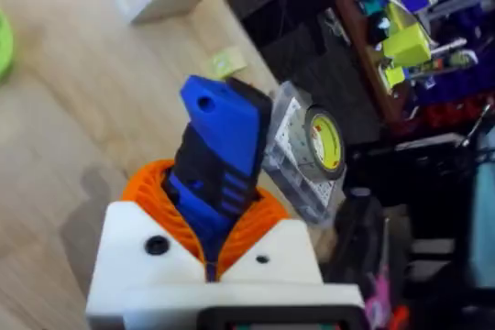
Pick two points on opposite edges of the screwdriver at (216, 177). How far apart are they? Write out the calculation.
Physical size ≈ 4.7 cm
Endpoints: (171, 169), (256, 185)
Size in the image = √((256 − 171)² + (185 − 169)²) = 86 px
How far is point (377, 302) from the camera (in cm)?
47.5
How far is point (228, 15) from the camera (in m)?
0.491
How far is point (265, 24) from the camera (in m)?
1.377
